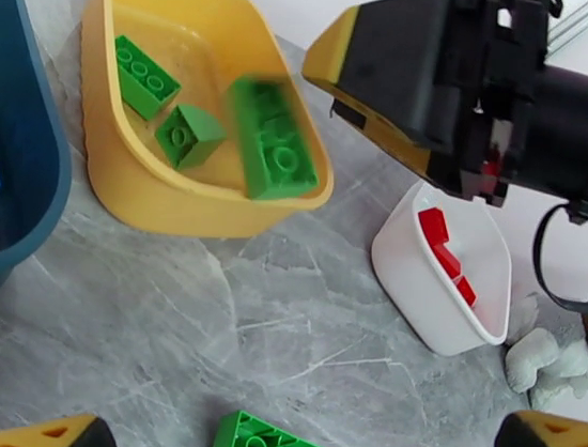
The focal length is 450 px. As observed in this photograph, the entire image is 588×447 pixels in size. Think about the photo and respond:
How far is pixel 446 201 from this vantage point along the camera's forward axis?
561mm

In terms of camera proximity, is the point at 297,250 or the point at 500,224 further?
the point at 500,224

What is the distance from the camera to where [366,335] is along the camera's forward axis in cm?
35.0

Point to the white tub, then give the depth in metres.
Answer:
(405, 284), 0.380 metres

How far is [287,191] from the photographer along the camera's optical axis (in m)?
0.25

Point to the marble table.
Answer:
(159, 317)

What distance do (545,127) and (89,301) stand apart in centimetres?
22.2

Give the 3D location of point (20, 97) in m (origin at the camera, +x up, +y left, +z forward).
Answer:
(0.059, 0.131, 0.177)

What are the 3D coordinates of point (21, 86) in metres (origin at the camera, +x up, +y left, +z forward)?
(0.065, 0.130, 0.176)

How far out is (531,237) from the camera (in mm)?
694

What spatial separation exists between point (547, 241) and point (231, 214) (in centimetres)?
61.9

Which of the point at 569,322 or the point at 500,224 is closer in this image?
the point at 569,322

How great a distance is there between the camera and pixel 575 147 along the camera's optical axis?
0.479 feet

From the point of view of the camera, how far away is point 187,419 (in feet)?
0.69

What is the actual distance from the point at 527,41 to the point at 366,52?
6.3cm

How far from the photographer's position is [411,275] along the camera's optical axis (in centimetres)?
37.2

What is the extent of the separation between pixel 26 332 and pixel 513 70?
0.758ft

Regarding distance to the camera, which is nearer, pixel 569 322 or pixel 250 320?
pixel 250 320

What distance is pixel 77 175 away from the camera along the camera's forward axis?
0.787 feet
